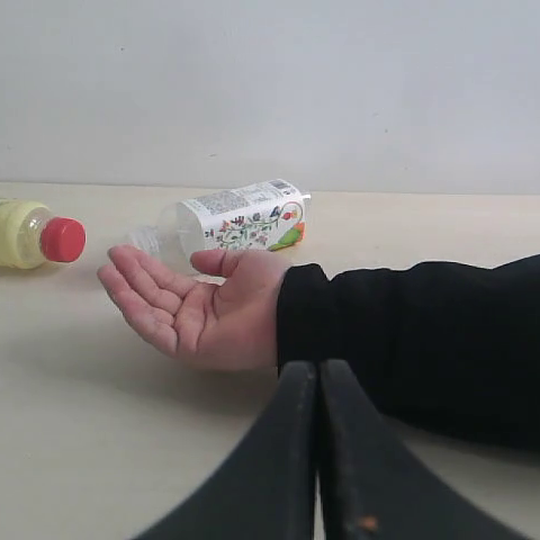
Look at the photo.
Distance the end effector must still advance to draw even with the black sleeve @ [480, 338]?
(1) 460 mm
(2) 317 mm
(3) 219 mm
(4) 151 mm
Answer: 4
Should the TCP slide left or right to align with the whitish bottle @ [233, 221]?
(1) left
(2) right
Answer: 1
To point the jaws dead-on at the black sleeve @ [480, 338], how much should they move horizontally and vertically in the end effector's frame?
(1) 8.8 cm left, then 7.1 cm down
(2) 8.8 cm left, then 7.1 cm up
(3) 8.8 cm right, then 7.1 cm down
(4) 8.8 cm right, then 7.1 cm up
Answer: 3
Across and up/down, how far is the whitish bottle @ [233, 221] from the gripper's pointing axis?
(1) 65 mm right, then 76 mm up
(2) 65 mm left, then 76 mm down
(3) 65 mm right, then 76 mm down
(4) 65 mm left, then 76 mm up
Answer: 2
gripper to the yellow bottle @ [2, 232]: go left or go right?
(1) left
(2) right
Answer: 1
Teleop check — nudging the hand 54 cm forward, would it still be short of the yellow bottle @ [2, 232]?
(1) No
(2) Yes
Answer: 1
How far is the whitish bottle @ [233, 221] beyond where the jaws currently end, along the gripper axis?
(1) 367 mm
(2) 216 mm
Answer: 1
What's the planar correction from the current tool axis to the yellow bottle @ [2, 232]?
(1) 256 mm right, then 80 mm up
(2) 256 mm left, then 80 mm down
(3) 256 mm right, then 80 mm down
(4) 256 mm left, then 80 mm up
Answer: 2
